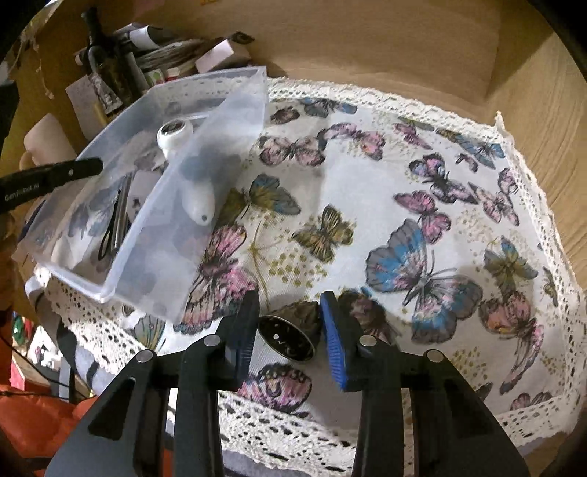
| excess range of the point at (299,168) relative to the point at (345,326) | 0.111 m |
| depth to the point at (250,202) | 0.182 m |
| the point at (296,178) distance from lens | 0.194 m |
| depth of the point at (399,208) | 0.171 m |
